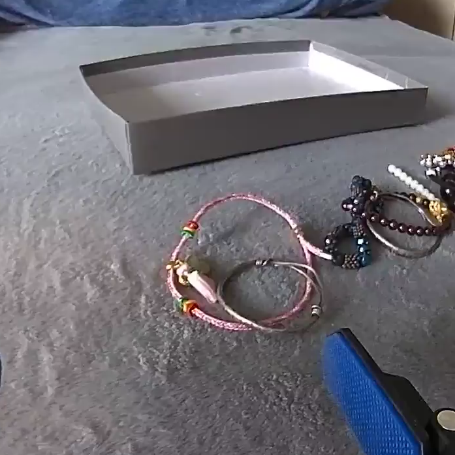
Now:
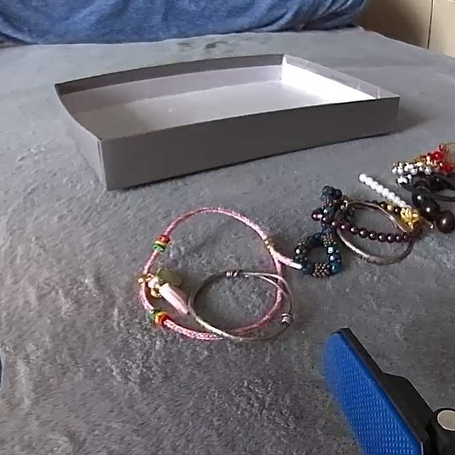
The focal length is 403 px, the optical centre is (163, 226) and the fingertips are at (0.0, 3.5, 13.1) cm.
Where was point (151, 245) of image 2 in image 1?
[179, 231]
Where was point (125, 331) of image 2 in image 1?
[152, 319]
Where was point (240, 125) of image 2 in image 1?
[268, 110]
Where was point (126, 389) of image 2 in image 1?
[153, 379]
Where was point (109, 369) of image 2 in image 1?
[135, 359]
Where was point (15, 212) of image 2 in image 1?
[39, 195]
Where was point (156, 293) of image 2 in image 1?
[185, 281]
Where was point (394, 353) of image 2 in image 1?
[422, 349]
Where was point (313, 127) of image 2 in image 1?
[341, 115]
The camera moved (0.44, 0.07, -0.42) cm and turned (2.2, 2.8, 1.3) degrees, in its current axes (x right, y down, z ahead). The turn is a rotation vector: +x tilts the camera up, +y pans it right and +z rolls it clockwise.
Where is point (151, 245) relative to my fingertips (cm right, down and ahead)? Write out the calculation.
Same point in image 1: (179, 231)
Lens distortion: small
Without the rotation = (179, 231) rotated by (-2.2, -2.8, -1.3) degrees = (160, 246)
Shift in x = 160 - 151 = 9 px, too small to triangulate
Depth by eye: about 21.4 cm
Right of the camera = (x - centre x) * depth / focal length = (151 - 163) * 21.4 / 403 = -0.6 cm
Down from the camera = (y - centre y) * depth / focal length = (245 - 226) * 21.4 / 403 = 1.0 cm
Offset = (right, down, depth) - fingertips = (-0.6, 1.0, 21.4) - (0.0, 3.5, 13.1) = (-0.6, -2.5, 8.3) cm
Between the fingers? no
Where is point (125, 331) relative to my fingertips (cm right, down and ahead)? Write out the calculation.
Same point in image 1: (152, 319)
Lens distortion: small
Without the rotation = (152, 319) rotated by (-2.2, -2.8, -1.3) degrees = (134, 336)
Shift in x = 134 - 125 = 9 px, too small to triangulate
Depth by eye: about 16.3 cm
Right of the camera = (x - centre x) * depth / focal length = (125 - 163) * 16.3 / 403 = -1.5 cm
Down from the camera = (y - centre y) * depth / focal length = (331 - 226) * 16.3 / 403 = 4.2 cm
Offset = (right, down, depth) - fingertips = (-1.5, 4.2, 16.3) - (0.0, 3.5, 13.1) = (-1.5, 0.7, 3.2) cm
Between the fingers? no
